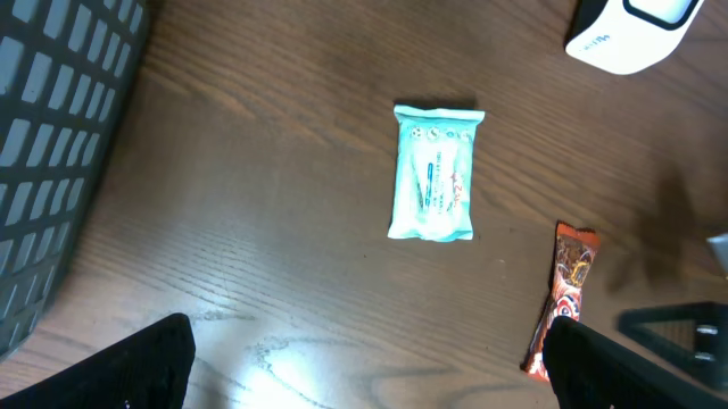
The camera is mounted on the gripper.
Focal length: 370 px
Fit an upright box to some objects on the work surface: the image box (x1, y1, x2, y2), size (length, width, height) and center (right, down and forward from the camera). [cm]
light blue packet: [388, 105, 486, 242], [12.8, 8.0, 3.5], [6.8, -2.9, 36.7] cm

